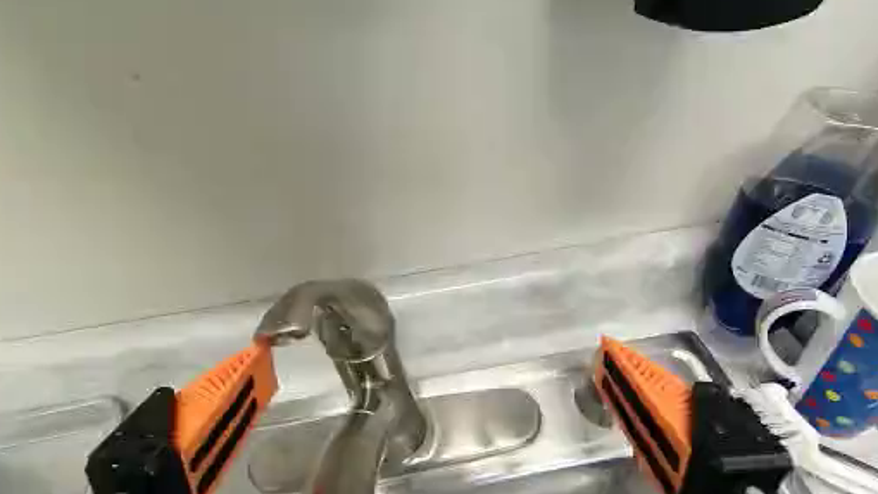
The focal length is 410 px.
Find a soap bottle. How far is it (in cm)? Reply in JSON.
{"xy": [801, 220], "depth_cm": 29.4}
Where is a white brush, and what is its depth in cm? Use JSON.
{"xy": [770, 401], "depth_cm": 31.3}
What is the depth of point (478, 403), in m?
0.384
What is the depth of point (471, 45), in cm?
25.7
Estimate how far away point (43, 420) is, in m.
0.395
